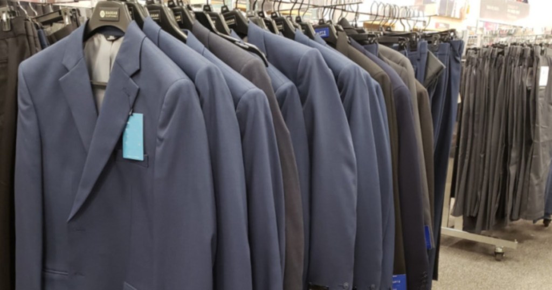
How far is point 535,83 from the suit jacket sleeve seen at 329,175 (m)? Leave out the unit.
1.98
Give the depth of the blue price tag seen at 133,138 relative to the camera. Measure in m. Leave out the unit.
1.60
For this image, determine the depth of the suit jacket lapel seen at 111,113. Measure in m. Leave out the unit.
1.61
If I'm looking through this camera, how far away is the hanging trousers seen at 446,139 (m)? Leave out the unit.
2.64
